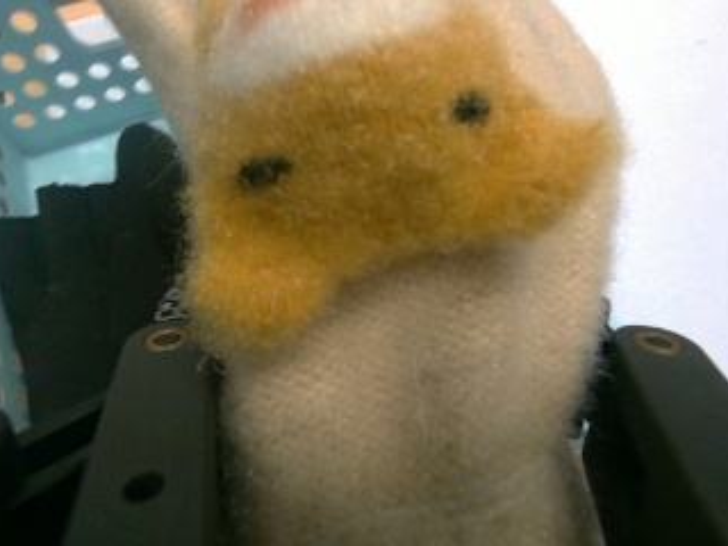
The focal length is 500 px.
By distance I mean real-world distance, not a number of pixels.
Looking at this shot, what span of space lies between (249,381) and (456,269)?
0.103 ft

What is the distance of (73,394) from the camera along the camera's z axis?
177 millimetres

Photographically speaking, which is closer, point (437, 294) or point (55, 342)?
point (437, 294)

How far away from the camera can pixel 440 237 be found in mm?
63

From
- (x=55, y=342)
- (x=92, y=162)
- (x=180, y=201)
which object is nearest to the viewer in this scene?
(x=55, y=342)

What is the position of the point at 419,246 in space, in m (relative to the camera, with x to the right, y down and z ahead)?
(0.007, -0.003, 0.063)

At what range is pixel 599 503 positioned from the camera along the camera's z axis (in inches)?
2.93

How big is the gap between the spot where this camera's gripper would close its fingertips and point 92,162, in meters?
0.207

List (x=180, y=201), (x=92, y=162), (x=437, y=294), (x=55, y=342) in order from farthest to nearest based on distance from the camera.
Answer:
(x=92, y=162) > (x=180, y=201) > (x=55, y=342) > (x=437, y=294)

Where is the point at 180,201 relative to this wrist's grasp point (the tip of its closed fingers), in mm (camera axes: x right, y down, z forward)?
(-81, -26, 103)

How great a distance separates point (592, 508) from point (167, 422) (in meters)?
0.063

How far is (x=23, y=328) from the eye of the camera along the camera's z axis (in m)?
0.189

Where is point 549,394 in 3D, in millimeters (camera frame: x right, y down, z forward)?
(26, 17, 70)

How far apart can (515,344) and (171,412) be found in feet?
0.152

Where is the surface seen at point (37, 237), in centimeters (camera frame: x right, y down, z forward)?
(-13.3, -1.4, 19.6)

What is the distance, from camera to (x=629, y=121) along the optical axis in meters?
0.262

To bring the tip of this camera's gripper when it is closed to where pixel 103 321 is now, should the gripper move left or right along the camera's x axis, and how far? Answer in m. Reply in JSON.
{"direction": "left", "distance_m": 0.100}

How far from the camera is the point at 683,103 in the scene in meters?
0.266

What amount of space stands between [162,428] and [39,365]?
0.520ft

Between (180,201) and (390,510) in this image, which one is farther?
(180,201)

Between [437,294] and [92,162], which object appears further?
[92,162]

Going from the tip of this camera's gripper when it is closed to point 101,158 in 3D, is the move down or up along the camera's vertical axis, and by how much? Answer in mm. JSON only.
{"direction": "up", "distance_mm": 54}

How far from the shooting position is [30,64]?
215 mm

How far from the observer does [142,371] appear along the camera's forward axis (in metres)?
0.072

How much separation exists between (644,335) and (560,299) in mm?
20

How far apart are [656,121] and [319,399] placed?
27.1cm

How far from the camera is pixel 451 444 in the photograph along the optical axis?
0.068 m
